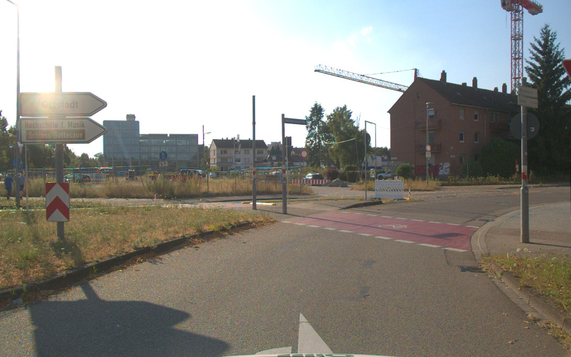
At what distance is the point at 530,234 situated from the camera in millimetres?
10646

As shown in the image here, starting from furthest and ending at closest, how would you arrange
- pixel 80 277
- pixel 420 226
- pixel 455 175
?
pixel 455 175 → pixel 420 226 → pixel 80 277

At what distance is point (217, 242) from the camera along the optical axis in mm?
10419

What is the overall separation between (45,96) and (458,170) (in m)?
56.5

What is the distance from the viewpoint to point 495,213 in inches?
673

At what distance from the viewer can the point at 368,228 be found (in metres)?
12.9

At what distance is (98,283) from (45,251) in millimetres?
1579

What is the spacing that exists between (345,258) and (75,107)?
6057 millimetres

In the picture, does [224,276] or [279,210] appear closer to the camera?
[224,276]

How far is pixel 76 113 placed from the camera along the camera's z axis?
9679 mm

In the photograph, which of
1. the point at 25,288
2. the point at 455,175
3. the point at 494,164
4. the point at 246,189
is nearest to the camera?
the point at 25,288

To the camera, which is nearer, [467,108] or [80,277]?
[80,277]

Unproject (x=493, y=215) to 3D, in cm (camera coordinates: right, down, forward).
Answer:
(705, 133, 1666)

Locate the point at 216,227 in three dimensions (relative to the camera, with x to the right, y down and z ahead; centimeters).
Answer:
(-184, 122, 1192)

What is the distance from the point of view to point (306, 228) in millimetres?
13076

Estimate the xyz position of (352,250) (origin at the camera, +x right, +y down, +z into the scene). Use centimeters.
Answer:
(121, 139, 930)

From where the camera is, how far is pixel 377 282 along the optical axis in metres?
6.72

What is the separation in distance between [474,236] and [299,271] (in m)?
5.24

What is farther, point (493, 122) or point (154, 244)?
point (493, 122)

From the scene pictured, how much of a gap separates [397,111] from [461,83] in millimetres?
11428

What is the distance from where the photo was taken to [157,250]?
9.21m

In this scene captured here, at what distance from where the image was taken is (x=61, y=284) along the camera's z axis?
6.42m

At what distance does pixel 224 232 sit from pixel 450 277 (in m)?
6.25
